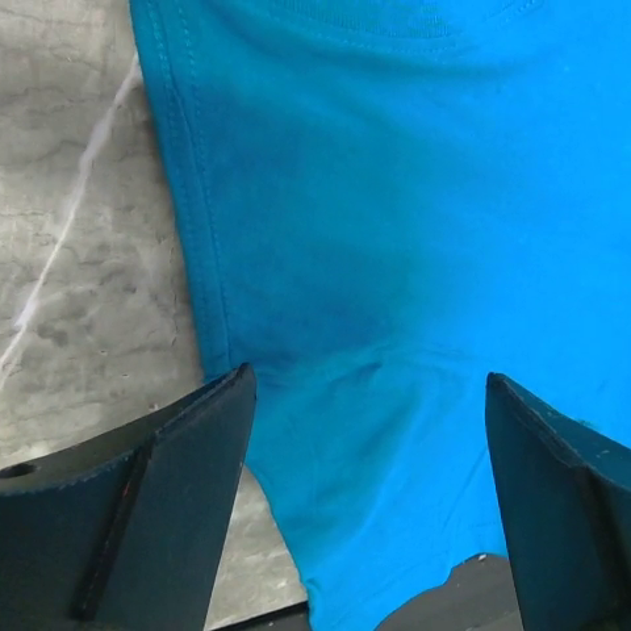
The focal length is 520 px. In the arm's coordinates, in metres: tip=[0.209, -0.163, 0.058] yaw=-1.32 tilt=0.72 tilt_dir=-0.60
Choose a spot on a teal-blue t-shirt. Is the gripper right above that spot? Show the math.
Teal-blue t-shirt: pixel (433, 193)
Spot straight below the gripper: (300, 320)
Offset right in the image ~ 0.055 m
Offset up in the image ~ 0.041 m
Image right, in the arm's axes = (cos(yaw), sin(yaw)) = (cos(-1.32), sin(-1.32)) = (0.248, -0.969)
Image up, in the arm's axes = (-sin(yaw), cos(yaw)) = (0.969, 0.248)
Move = offset right * image right + offset up * image up = 0.055 * (0.248, -0.969) + 0.041 * (0.969, 0.248) = (0.053, -0.043) m
Target = tip + move = (0.209, -0.163) + (0.053, -0.043) = (0.262, -0.206) m
Distance to move = sqrt(0.053**2 + (-0.043)**2) = 0.068 m
Lined up (within 0.02 m)? 0.068 >= 0.02, so no
